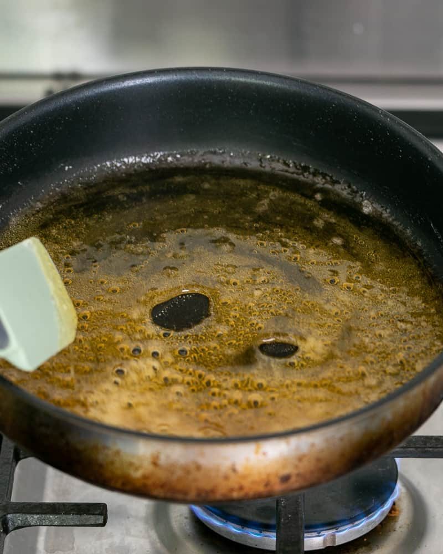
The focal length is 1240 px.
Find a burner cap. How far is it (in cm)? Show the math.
Position in the image: (320, 511)
Endpoints: (212, 529), (397, 494)
Apparent span = sqrt((397 - 212)**2 + (529 - 494)**2) = 188 px
Real span ~ 9.8 cm
Distance from the camera = focal length * real span / apparent span = 1240 * 9.8 / 188 = 64.6 cm
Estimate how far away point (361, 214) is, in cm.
71.8
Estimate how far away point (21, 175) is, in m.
0.706
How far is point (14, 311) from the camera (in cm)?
54.8
